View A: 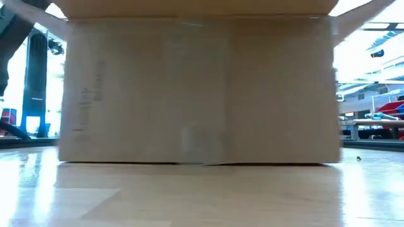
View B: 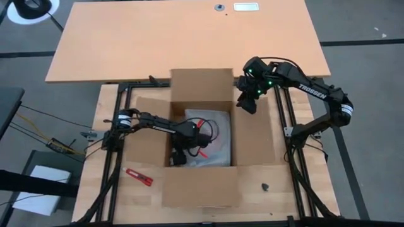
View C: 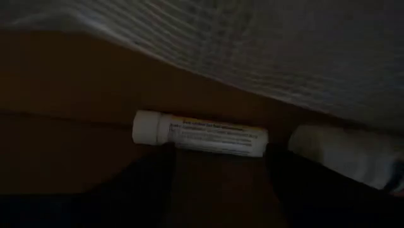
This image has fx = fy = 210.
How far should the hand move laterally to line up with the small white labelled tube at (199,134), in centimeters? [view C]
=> 1.2 left
